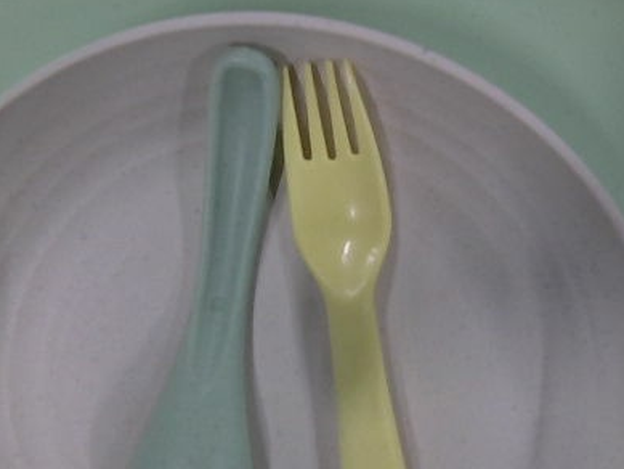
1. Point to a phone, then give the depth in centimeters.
I can't spot any phone.
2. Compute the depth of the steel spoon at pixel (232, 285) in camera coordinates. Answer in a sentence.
I can't tell, because I don't see any steel spoon.
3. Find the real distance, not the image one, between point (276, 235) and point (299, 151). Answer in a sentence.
My estimate is 2.6 centimetres.
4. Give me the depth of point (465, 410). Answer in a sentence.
It's about 20.5 centimetres away.
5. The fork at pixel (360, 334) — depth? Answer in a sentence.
I'd say 19.1 centimetres.
